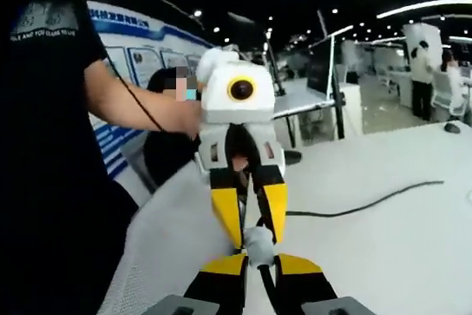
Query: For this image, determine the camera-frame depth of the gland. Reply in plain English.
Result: 113 mm from the camera.
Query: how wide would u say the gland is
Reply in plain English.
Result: I'd say 20 mm.
